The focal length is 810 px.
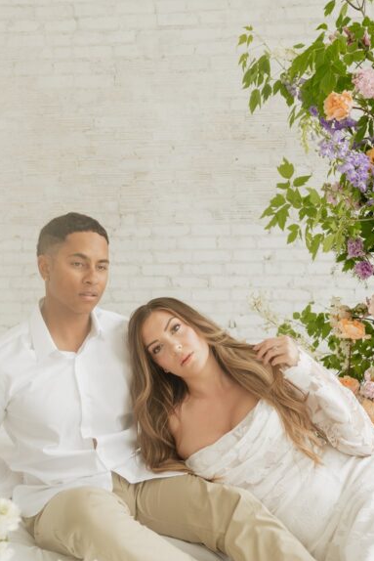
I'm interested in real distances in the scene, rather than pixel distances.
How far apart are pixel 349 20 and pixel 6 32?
264 centimetres

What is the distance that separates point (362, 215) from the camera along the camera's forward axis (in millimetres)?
2573

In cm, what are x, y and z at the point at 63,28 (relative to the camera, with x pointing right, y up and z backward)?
(-70, 142, -458)

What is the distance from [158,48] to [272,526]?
3.25 meters

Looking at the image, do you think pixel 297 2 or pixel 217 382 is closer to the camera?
pixel 217 382

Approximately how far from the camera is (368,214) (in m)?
2.56

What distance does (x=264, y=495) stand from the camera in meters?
2.13

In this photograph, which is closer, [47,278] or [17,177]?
[47,278]

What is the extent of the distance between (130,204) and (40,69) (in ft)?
3.03

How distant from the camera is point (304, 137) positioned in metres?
2.47

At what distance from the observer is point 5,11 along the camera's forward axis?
15.1 ft

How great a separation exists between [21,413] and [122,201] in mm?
2612

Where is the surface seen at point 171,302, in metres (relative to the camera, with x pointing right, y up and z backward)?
(-0.05, -0.06, -2.35)

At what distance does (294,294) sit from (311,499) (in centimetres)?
258

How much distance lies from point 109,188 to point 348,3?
2.27 meters

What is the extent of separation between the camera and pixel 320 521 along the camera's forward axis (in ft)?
6.67

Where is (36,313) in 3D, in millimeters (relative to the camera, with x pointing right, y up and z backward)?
(-421, -92, -2245)

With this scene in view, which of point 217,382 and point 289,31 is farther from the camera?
point 289,31

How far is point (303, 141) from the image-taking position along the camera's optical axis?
98.7 inches

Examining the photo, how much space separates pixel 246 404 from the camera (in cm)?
227

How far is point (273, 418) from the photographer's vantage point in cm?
221
